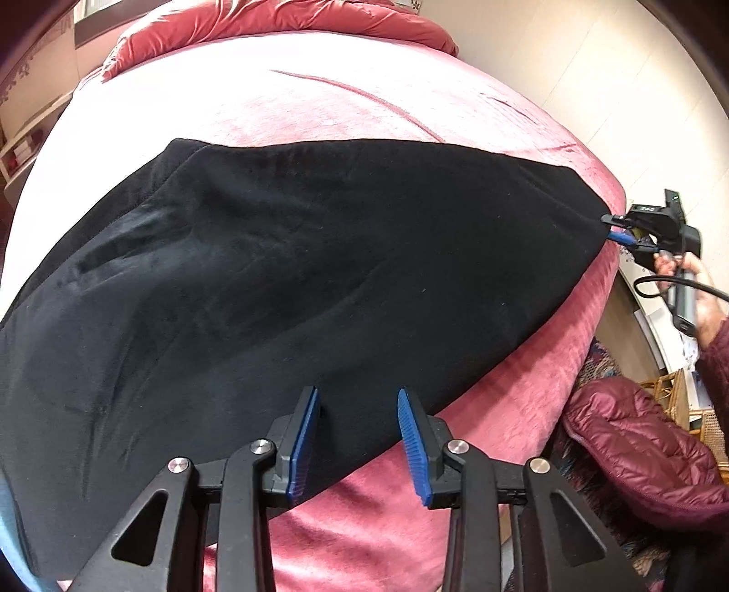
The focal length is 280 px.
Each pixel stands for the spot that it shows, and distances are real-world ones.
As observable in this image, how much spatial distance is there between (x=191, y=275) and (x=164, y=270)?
19 mm

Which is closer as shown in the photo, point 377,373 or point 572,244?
point 377,373

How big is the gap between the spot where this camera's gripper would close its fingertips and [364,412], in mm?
12

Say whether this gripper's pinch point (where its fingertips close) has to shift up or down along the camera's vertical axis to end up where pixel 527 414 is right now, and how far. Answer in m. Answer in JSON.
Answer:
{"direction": "down", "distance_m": 0.028}

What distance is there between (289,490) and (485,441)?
120 millimetres

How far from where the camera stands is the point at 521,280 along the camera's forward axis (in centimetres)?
17.0

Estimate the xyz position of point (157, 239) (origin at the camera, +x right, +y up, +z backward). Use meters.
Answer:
(-0.127, 0.049, -0.139)

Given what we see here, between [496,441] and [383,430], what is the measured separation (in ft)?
0.247

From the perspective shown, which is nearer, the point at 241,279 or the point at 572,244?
the point at 241,279

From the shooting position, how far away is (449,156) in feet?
0.641

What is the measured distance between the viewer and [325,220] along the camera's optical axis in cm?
15.9

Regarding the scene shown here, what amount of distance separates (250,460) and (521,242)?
216 millimetres

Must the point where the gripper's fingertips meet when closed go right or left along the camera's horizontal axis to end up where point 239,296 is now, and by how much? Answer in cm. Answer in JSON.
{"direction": "left", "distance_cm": 6.0}

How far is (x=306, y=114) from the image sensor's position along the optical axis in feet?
0.751

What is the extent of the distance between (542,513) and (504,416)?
0.111m

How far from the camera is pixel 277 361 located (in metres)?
0.127

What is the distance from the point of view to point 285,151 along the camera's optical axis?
16.3 cm

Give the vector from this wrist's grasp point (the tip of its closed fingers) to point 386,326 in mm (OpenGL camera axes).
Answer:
(14, 30, -10)

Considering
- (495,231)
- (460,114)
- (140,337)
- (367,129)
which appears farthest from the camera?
(460,114)

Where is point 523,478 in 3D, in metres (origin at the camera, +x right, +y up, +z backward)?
(0.048, -0.047, -0.061)

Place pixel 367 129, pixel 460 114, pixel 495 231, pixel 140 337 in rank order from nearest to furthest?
1. pixel 140 337
2. pixel 495 231
3. pixel 367 129
4. pixel 460 114

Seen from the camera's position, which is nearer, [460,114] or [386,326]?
[386,326]

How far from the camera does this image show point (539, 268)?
177mm

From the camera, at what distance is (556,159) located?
1.251 ft

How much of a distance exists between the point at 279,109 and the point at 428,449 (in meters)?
0.320

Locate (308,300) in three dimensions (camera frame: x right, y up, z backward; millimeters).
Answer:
(-26, 8, -141)

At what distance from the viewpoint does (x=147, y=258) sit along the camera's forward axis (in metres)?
0.132
